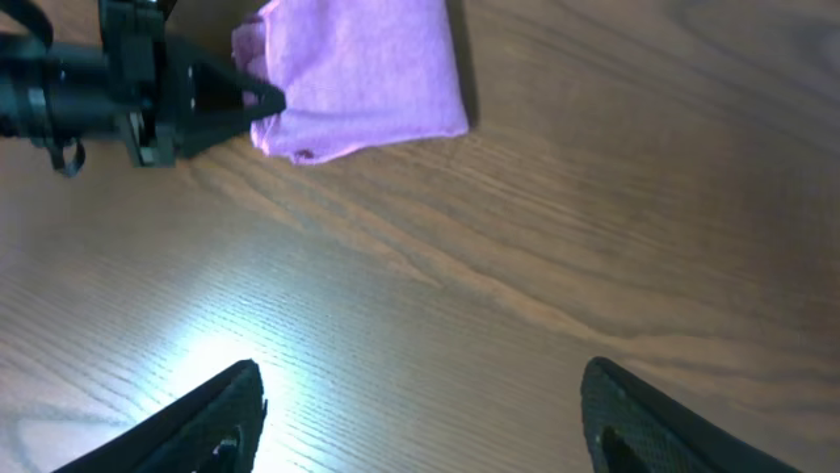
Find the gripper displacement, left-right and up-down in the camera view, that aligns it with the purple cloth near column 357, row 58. 0.045 m to the left and 0.059 m up.
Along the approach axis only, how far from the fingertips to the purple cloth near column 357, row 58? 0.267 m.
